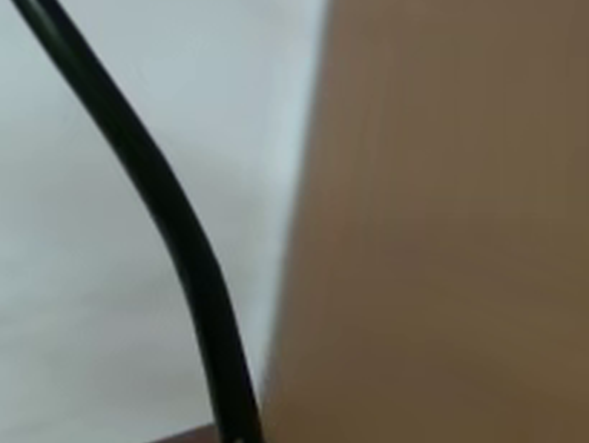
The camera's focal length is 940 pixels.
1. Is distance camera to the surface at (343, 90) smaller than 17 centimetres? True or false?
False
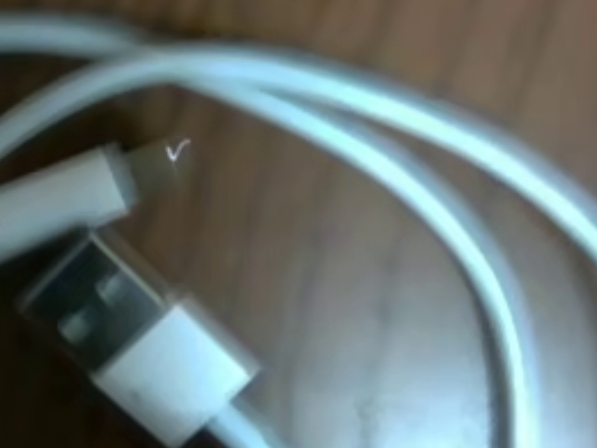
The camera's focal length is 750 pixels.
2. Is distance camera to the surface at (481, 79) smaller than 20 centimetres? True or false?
True
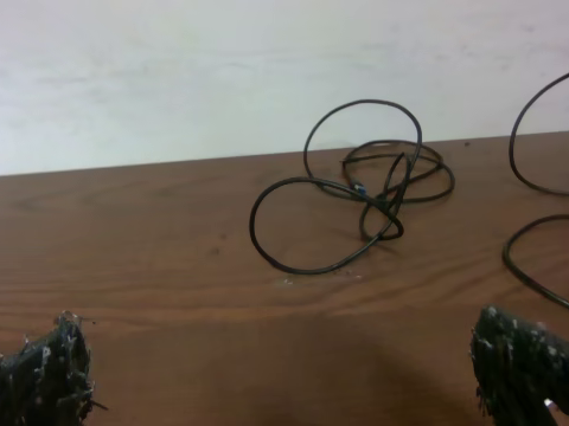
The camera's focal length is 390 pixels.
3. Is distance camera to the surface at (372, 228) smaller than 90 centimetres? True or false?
True
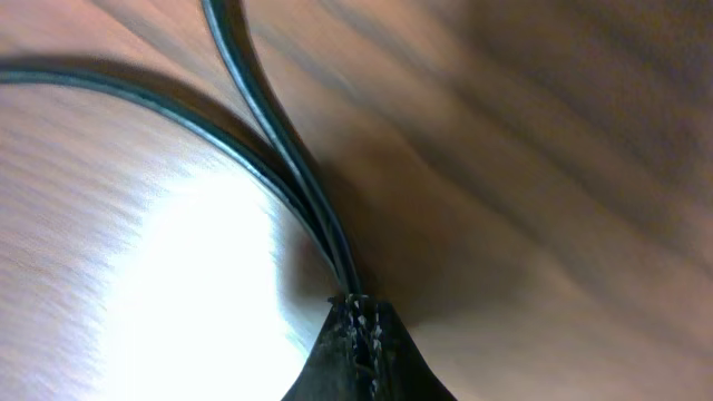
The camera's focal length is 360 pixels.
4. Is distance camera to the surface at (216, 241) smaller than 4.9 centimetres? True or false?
False
